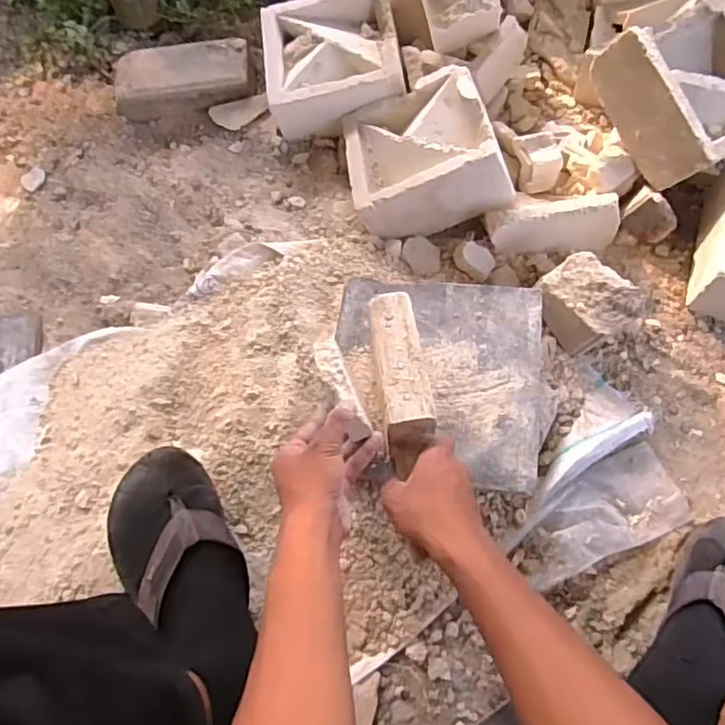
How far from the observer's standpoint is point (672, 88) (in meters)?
0.692

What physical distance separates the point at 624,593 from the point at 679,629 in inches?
2.93

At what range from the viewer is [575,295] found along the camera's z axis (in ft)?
2.311

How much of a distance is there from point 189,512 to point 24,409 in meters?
0.326

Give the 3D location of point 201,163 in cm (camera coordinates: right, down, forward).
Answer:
(-25.1, -31.4, 94.9)

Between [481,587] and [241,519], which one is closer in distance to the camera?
[481,587]

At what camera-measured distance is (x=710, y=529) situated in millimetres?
656

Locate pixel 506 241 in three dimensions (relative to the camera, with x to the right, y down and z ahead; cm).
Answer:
(19.2, -16.2, 78.2)

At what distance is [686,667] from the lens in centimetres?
57.4

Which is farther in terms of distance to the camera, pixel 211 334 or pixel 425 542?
pixel 211 334

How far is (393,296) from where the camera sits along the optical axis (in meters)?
0.628

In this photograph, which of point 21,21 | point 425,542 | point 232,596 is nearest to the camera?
point 425,542

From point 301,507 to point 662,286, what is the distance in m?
0.586

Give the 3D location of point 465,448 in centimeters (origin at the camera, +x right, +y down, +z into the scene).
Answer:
(11.3, 9.1, 66.0)

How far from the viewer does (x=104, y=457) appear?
0.730 m

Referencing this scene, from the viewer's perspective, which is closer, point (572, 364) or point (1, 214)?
point (572, 364)

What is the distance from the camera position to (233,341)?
763 mm

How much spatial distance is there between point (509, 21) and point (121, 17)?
26.40 inches

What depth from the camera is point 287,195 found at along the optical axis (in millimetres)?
899

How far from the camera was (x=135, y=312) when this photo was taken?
2.757 feet

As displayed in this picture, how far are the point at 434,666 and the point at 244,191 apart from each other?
678 mm

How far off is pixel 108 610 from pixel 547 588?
42.5 centimetres

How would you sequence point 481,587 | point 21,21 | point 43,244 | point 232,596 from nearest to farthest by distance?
point 481,587 → point 232,596 → point 43,244 → point 21,21
